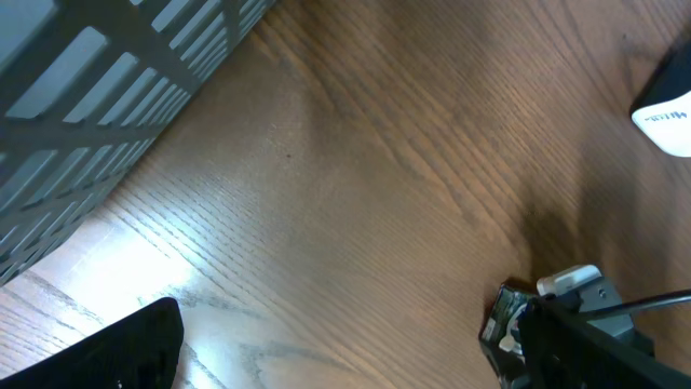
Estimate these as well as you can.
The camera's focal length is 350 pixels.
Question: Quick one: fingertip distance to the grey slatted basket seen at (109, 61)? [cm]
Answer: 10.9 cm.

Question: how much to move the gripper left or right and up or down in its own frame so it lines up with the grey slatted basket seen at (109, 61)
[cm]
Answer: Left 7.6 cm / up 6.2 cm.

